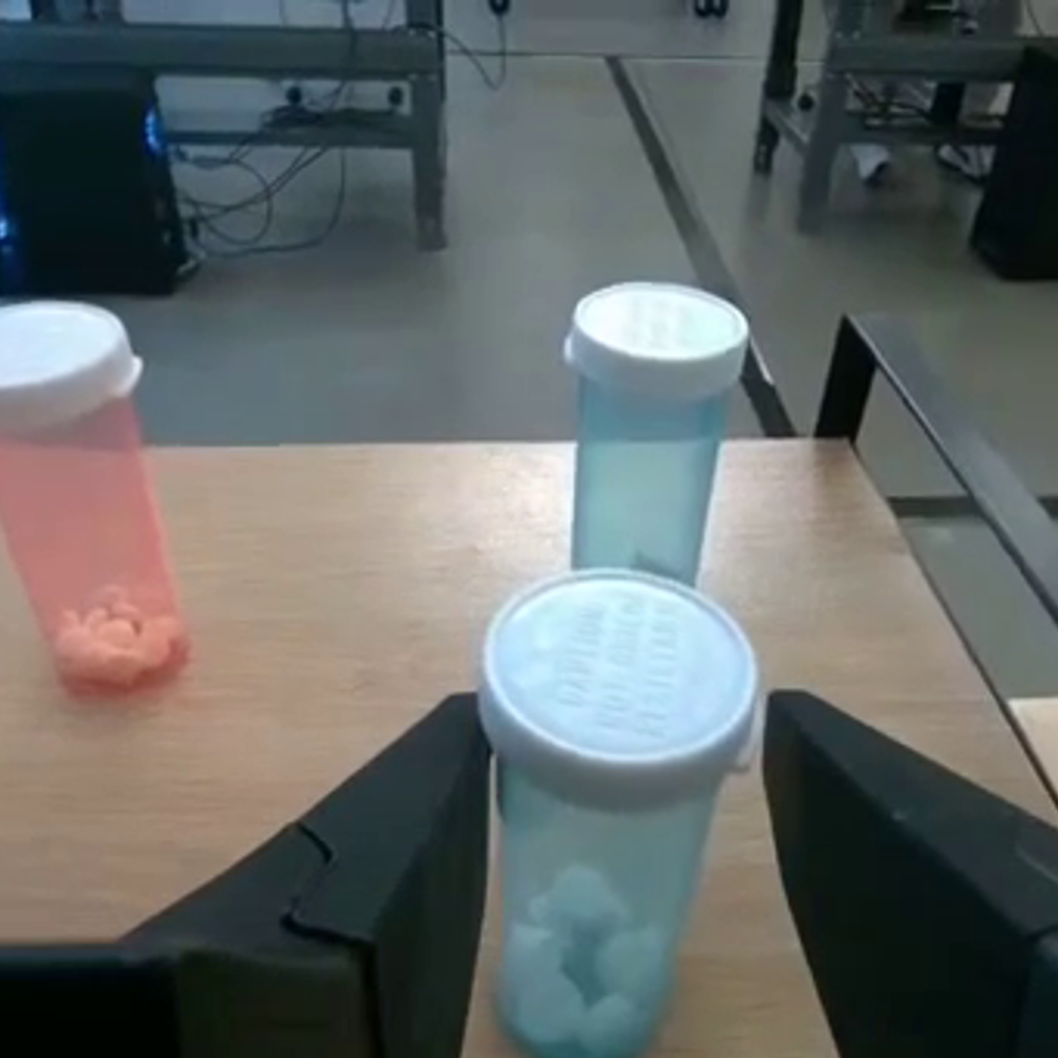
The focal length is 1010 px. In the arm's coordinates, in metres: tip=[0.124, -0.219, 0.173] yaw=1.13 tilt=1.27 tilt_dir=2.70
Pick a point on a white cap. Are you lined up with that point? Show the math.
White cap: at (615, 674)
Going straight down, the gripper lands at: (645, 731)
Error right in the picture ≈ -0.004 m
Error up in the picture ≈ -0.008 m, ignoring height (the point only appears above the landing spot because of the viewpoint)
Picture right, in the arm's axes = (cos(yaw), sin(yaw)) = (cos(1.13), sin(1.13)) = (0.427, 0.904)
Picture up, in the arm's axes = (-sin(yaw), cos(yaw)) = (-0.904, 0.427)
Move = error right × picture right + error up × picture up = -0.004 × (0.427, 0.904) + (-0.008) × (-0.904, 0.427) = (0.006, -0.007) m
Goal = tip + move = (0.124, -0.219) + (0.006, -0.007) = (0.130, -0.226) m
Distance to move = √(0.006² + (-0.007)²) = 0.009 m
Lined up (within 0.02 m)? 0.009 < 0.02, so yes
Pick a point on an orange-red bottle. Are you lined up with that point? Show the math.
Orange-red bottle: at (69, 494)
Going straight down, the gripper lands at: (645, 731)
Error right in the picture ≈ -0.080 m
Error up in the picture ≈ 0.047 m
Picture right, in the arm's axes = (cos(yaw), sin(yaw)) = (cos(1.13), sin(1.13)) = (0.427, 0.904)
Picture up, in the arm's axes = (-sin(yaw), cos(yaw)) = (-0.904, 0.427)
Move = error right × picture right + error up × picture up = -0.080 × (0.427, 0.904) + 0.047 × (-0.904, 0.427) = (-0.077, -0.052) m
Goal = tip + move = (0.124, -0.219) + (-0.077, -0.052) = (0.047, -0.271) m
Distance to move = √((-0.077)² + (-0.052)²) = 0.093 m
Lined up (within 0.02 m)? 0.093 ≥ 0.02, so no
